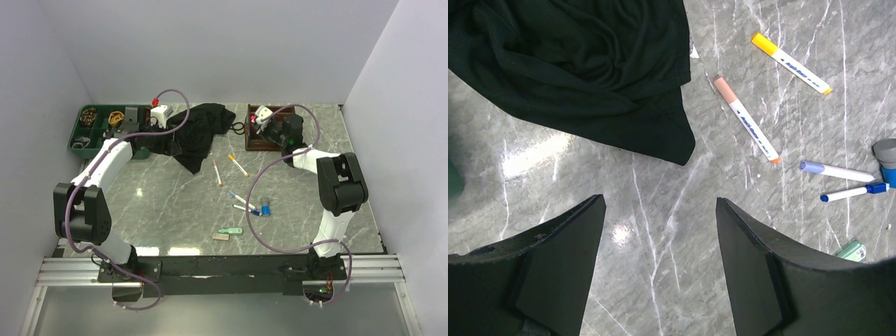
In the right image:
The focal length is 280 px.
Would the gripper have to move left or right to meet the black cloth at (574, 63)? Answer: For the black cloth at (574, 63), it's left.
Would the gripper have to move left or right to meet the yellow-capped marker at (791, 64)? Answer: For the yellow-capped marker at (791, 64), it's right.
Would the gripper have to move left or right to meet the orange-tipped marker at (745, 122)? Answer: For the orange-tipped marker at (745, 122), it's right.
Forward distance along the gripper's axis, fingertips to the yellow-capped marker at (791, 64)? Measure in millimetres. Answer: Approximately 224 mm.
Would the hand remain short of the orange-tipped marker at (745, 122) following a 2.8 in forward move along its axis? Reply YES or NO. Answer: YES
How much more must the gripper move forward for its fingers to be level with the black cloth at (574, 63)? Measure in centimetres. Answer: 13.6 cm from the fingertips.
